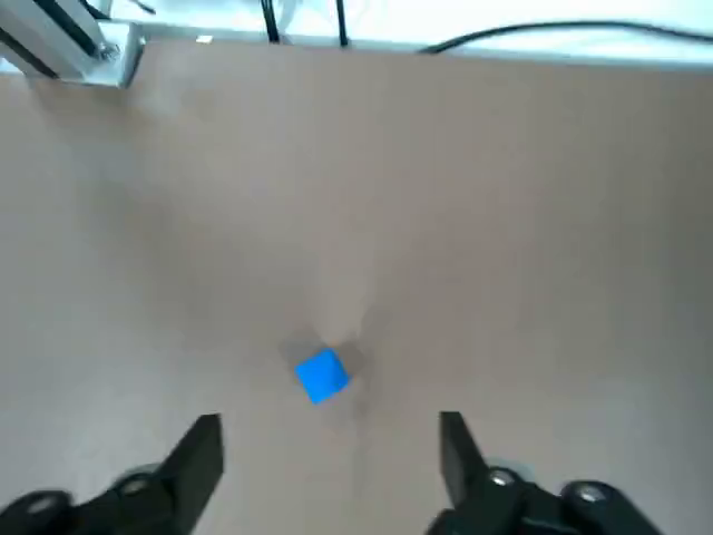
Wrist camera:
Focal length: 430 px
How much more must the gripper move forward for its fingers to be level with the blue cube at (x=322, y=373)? 0.065 metres
